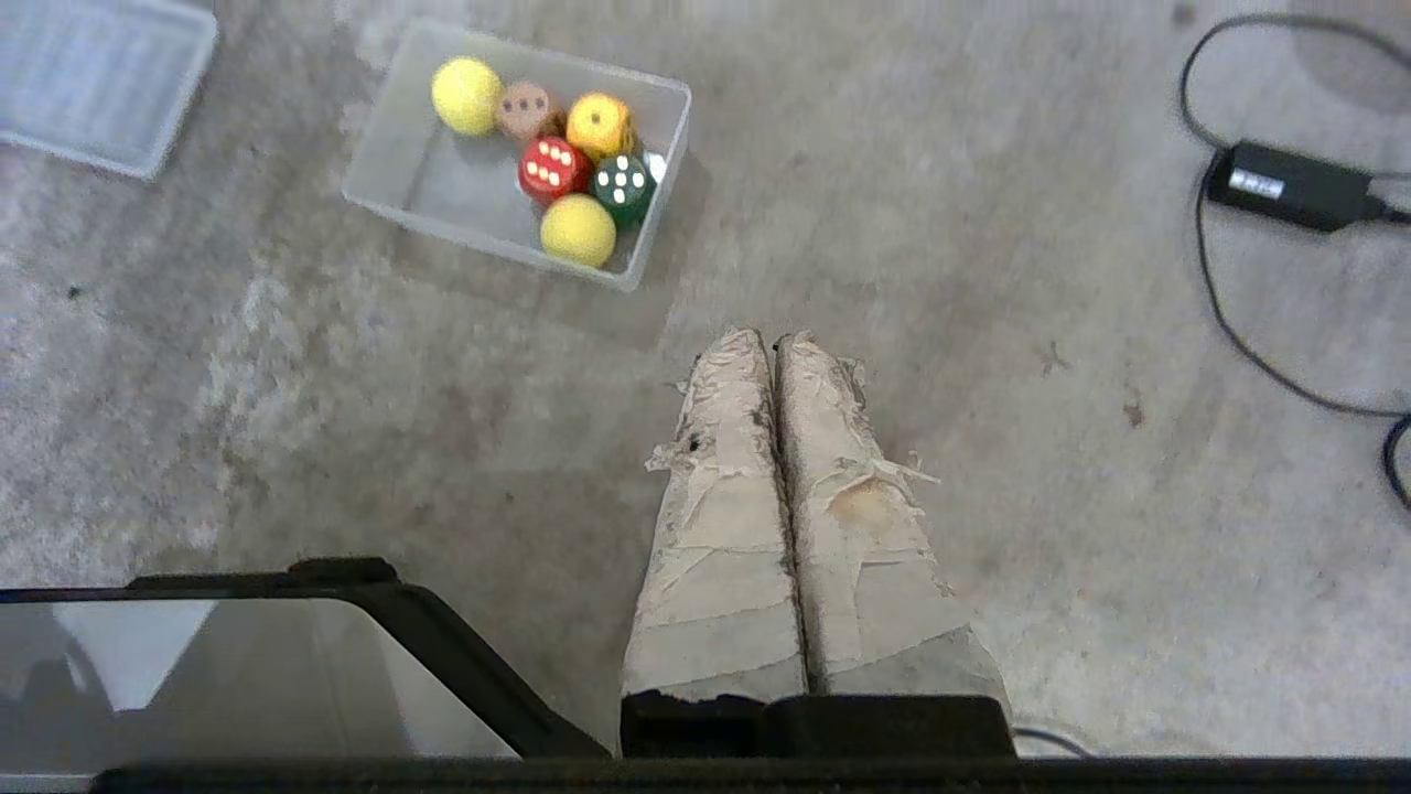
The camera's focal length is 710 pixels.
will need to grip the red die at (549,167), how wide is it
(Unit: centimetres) 6.1 centimetres
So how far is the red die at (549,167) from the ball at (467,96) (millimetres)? 101 millimetres
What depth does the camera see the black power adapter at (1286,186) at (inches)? 23.6 inches
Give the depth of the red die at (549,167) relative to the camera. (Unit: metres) 0.617 metres
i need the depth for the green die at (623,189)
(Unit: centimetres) 60.9 centimetres
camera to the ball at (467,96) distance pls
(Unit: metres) 0.627 metres
